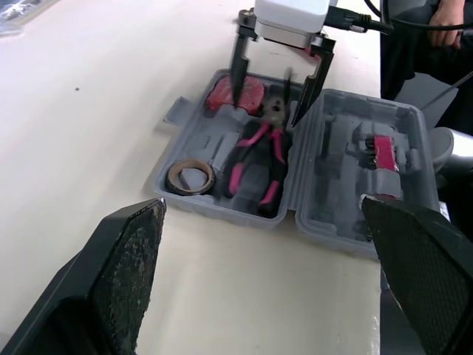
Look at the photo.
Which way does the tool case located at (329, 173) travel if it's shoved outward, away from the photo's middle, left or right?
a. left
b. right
b
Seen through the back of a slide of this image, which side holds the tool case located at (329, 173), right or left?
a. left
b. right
a
